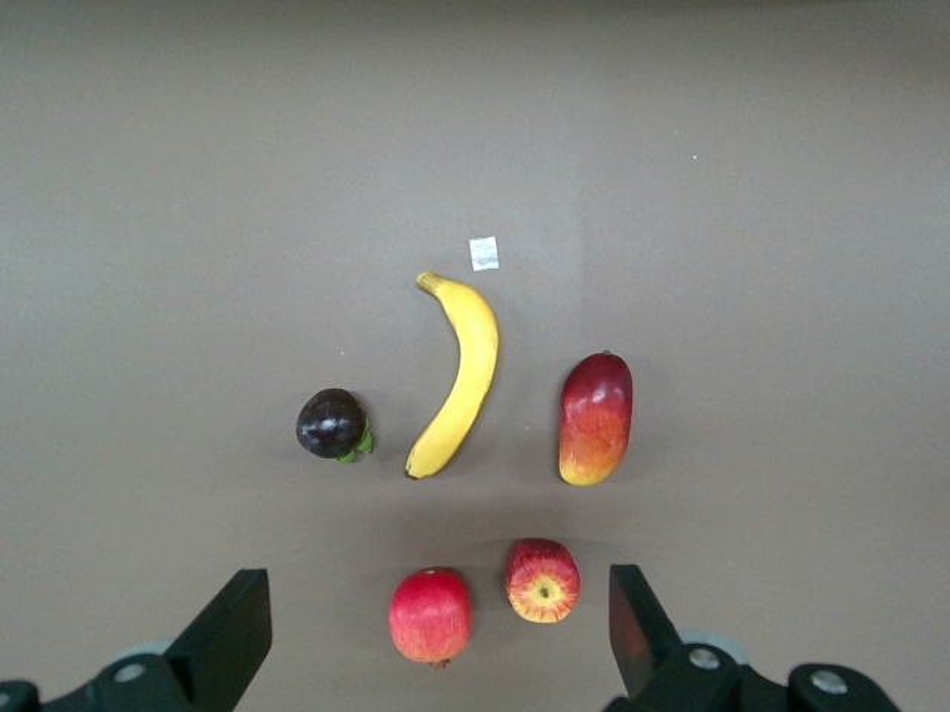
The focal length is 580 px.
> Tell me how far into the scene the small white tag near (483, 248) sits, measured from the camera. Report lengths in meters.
About 0.538 meters.
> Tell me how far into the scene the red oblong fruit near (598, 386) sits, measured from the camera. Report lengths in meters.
About 0.492 meters.
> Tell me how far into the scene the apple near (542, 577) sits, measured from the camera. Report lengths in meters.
About 0.494 meters.
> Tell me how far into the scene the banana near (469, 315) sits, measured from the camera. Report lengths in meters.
About 0.509 meters.
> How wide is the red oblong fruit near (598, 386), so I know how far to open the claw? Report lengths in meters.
Around 0.060 meters across.
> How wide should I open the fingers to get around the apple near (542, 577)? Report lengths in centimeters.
It measures about 6.5 centimeters.
